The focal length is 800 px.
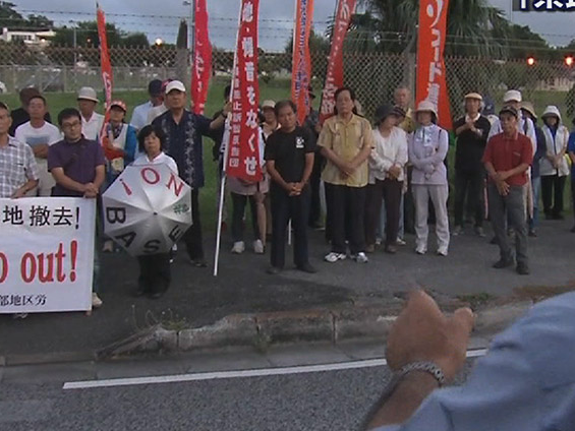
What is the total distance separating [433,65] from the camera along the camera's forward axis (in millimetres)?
10528

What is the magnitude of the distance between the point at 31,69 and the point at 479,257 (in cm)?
667

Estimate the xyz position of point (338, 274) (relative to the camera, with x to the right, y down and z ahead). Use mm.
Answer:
(548, 638, 8595)

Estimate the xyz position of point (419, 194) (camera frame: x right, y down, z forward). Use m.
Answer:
(1.62, -0.26, 9.74)

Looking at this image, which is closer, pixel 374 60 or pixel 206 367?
pixel 206 367

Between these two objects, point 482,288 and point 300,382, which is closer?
point 300,382

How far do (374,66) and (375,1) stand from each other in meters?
6.67

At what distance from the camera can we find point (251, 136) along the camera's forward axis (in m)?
8.86

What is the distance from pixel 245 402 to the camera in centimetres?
518

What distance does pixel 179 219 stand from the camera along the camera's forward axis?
7.63 metres

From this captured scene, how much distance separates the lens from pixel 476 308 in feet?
23.3

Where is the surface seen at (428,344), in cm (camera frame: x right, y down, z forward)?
(24, 22, 134)

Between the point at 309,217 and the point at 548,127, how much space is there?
13.2 ft

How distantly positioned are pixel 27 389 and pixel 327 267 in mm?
3941

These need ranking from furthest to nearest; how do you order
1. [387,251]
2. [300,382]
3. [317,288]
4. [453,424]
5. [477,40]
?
1. [477,40]
2. [387,251]
3. [317,288]
4. [300,382]
5. [453,424]

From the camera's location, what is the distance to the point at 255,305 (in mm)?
7354

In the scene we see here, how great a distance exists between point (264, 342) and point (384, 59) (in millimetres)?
6184

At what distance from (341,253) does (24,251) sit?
11.6 ft

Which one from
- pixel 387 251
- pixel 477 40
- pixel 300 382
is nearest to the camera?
pixel 300 382

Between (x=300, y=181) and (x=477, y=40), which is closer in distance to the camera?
(x=300, y=181)

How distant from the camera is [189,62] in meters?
10.5

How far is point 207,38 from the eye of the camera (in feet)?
32.7

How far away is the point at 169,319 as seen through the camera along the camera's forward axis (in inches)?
275
